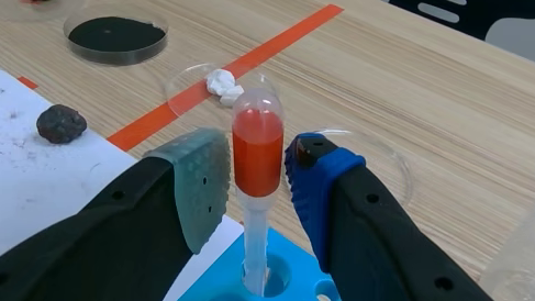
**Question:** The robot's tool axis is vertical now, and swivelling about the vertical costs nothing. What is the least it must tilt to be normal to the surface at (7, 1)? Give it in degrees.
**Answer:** 0

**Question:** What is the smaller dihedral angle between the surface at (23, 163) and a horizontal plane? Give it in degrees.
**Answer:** 0

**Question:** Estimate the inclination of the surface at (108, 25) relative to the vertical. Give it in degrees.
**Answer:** 88

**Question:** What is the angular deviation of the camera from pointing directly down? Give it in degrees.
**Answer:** 46

